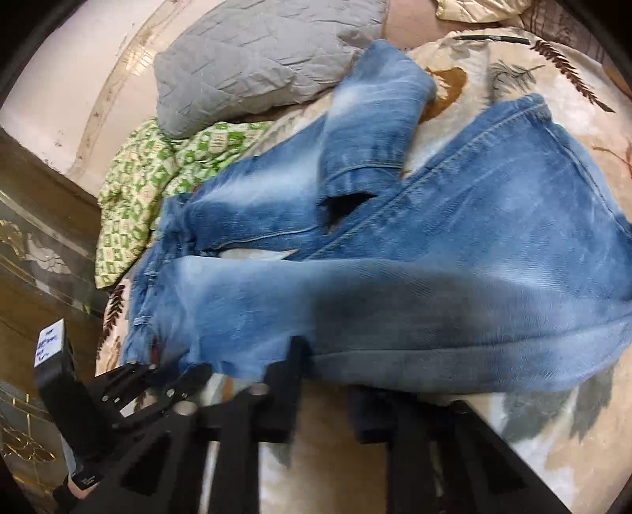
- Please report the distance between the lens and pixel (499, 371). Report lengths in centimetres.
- 6.2 centimetres
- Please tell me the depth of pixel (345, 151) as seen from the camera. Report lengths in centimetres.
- 13.8 centimetres
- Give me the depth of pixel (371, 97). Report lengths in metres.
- 0.139 metres
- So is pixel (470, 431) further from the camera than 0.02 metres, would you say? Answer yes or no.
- Yes
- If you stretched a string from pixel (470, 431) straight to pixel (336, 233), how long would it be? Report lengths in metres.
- 0.129 metres
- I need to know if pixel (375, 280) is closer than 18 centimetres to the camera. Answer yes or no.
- Yes
